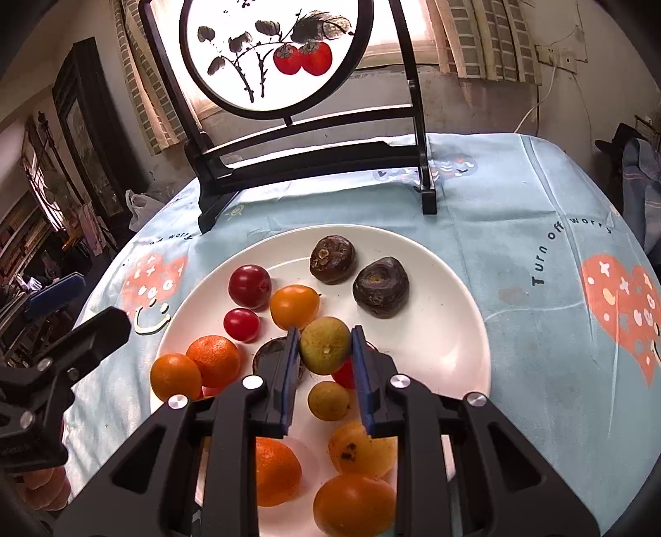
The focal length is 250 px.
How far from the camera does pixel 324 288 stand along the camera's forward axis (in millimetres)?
226

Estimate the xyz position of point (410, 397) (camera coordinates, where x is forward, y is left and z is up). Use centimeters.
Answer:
(6.9, -2.6, -4.0)

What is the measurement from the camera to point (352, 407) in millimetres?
144

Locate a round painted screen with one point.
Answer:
(272, 49)

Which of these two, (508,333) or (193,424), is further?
(508,333)

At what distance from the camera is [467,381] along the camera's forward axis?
12.4 cm

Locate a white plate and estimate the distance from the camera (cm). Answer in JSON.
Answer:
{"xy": [446, 330], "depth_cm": 16.0}

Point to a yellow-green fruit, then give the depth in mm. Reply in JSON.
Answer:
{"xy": [326, 345], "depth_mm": 107}

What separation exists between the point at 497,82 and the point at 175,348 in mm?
1065

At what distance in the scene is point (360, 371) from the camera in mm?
88

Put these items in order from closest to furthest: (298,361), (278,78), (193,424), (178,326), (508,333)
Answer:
(193,424) < (298,361) < (508,333) < (178,326) < (278,78)

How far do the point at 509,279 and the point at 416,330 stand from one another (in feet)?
0.308

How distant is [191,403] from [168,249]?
1.229ft

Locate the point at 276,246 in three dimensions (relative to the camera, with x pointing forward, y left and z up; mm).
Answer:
(249, 51, 23)

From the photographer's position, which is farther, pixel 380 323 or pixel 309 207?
pixel 309 207

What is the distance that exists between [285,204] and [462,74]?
610mm

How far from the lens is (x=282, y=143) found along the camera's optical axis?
0.953 meters

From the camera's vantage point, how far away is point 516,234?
0.200 m

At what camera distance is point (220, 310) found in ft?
0.757

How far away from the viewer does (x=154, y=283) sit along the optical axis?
0.312 meters
